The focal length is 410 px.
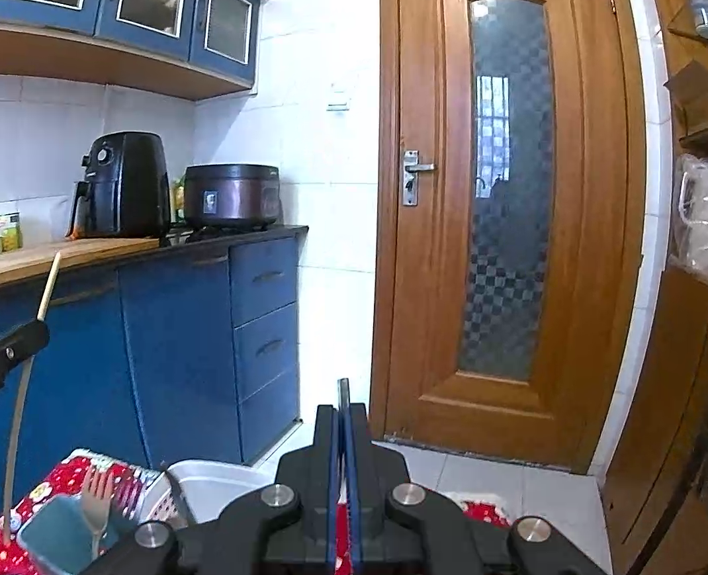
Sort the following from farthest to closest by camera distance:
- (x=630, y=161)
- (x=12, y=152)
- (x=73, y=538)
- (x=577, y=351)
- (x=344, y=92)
(x=344, y=92) → (x=577, y=351) → (x=630, y=161) → (x=12, y=152) → (x=73, y=538)

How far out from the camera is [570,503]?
1.069 metres

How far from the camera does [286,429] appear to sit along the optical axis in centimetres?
150.6

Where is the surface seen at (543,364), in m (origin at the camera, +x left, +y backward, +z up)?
(-0.628, -1.221, -0.244)

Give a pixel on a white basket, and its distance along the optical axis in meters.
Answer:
(217, 487), 0.350 meters

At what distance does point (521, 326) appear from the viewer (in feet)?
4.070

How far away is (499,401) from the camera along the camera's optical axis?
4.257 feet

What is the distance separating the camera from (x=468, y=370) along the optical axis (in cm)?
132.8

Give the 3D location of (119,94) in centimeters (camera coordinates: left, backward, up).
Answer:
(79.3, -111.4, 68.2)

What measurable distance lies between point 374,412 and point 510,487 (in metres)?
0.579

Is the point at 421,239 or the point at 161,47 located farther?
the point at 421,239

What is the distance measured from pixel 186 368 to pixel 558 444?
1235 mm

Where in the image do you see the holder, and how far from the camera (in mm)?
(60,534), 194 mm

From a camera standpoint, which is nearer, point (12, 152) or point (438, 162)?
point (12, 152)

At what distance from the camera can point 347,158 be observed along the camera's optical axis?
1331mm

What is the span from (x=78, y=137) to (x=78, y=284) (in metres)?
0.710

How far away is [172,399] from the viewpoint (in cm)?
89.4

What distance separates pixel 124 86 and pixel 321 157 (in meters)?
0.759

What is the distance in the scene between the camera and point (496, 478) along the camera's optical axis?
124.2cm

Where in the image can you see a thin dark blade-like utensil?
(342, 395)
